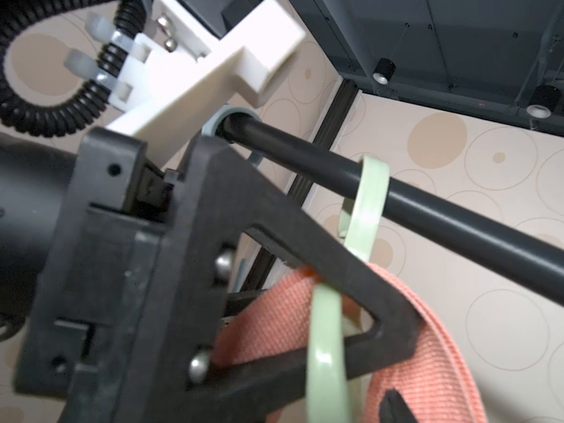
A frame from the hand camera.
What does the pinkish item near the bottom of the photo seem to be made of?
Woven or knitted fabric
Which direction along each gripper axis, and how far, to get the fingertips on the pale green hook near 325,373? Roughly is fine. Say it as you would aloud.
Right: one millimetre, up: seventeen millimetres and back: three millimetres.
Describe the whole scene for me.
A black gripper is close to the camera, with a pale green hanger and a pink fabric item by its fingers. The hanger's hook is over a black rail that slants across the view. Behind it are a pale wall patterned with circles and a dark ceiling with small black spotlights.
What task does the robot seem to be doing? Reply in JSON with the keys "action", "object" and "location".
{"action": "hanging up or taking down", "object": "pale green hanger with a pink fabric item", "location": "black rail"}
